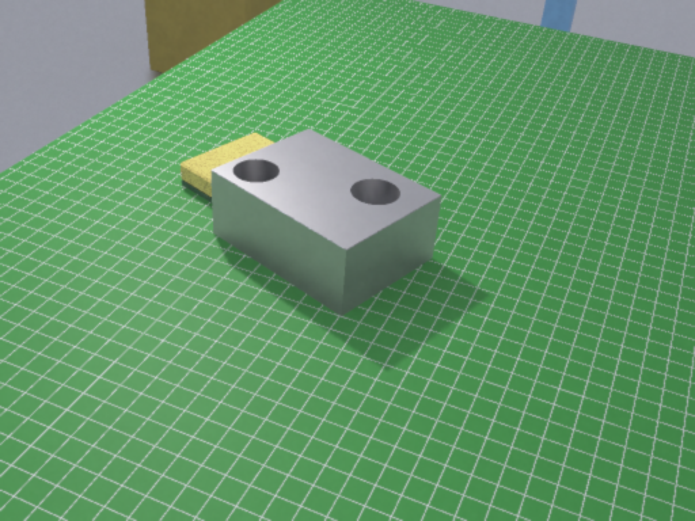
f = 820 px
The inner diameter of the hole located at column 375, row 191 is 4 centimetres.
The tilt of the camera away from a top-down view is 54 deg.
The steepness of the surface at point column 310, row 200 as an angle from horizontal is 0 deg.
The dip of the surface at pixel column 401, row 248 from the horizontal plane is 90 deg.
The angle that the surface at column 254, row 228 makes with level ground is 90 deg.
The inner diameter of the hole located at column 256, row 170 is 4 centimetres.
